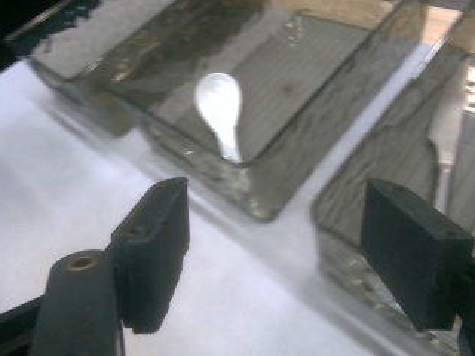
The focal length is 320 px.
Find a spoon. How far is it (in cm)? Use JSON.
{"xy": [220, 104], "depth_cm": 30.2}
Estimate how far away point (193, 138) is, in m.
0.205
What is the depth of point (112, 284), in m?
0.060
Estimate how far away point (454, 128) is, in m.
0.249
